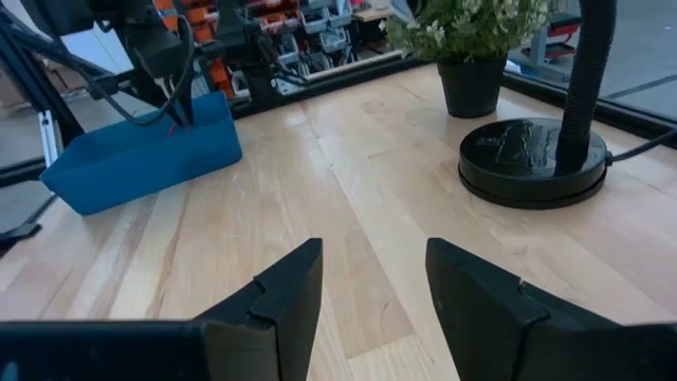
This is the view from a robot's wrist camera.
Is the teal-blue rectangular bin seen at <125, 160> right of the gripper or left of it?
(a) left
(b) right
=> a
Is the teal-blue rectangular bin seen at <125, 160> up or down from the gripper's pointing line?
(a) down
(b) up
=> a
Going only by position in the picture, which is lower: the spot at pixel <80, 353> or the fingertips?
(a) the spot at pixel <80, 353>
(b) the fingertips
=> a
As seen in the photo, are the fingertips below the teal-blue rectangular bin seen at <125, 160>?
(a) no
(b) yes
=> b
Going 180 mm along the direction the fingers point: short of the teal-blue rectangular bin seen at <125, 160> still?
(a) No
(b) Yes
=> b
